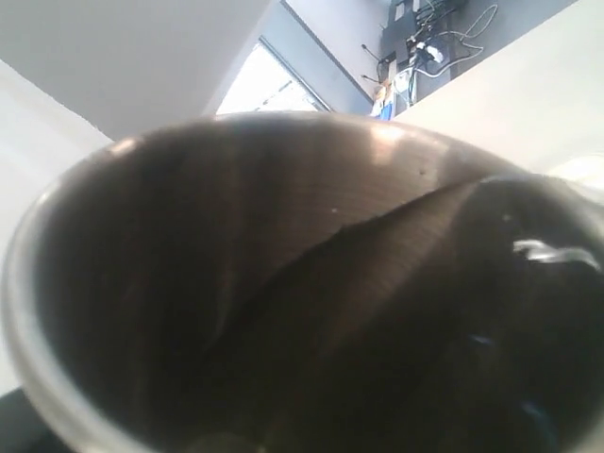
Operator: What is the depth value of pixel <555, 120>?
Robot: Close to 422 millimetres.
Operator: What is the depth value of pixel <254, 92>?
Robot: Close to 2330 millimetres.
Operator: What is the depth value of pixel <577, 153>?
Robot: Close to 379 millimetres.
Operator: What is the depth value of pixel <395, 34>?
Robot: Close to 2602 millimetres.
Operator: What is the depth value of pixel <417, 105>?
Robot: Close to 641 millimetres.
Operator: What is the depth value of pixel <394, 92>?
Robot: Close to 2226 millimetres.
